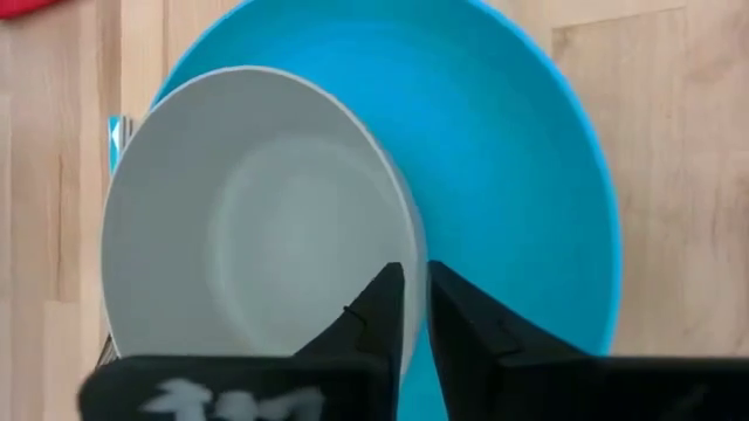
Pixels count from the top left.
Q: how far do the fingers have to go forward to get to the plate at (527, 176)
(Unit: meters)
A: 0.05 m
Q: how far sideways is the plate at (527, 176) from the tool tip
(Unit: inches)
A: 2 in to the right
